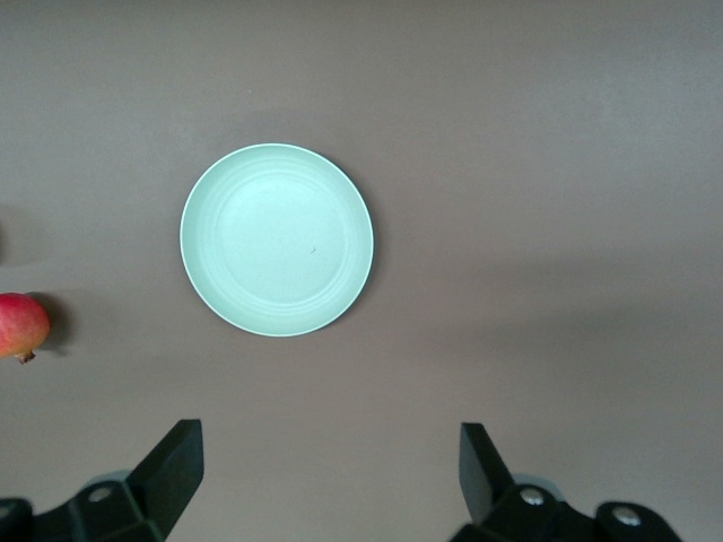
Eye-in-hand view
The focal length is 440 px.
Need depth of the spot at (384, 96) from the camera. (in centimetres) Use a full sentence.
The range from the camera to the spot at (384, 96) is 50.2 centimeters.

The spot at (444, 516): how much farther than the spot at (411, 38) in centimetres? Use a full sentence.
Behind the spot at (411, 38), at a greater camera distance, sits the spot at (444, 516), by 10.7 centimeters.

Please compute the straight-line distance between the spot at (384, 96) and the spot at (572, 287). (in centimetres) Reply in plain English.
Straight-line distance, the spot at (384, 96) to the spot at (572, 287): 32.2 centimeters.

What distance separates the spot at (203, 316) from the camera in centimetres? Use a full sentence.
The camera sees the spot at (203, 316) at a depth of 55.5 centimeters.

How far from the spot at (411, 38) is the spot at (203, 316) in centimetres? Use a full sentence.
The Euclidean distance from the spot at (203, 316) to the spot at (411, 38) measures 41.6 centimeters.

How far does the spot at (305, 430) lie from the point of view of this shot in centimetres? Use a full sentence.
The photo places the spot at (305, 430) at a depth of 57.9 centimeters.

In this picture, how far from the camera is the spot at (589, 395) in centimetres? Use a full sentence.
In this image, the depth of the spot at (589, 395) is roughly 55.9 centimeters.

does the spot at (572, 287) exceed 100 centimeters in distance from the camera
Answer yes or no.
No

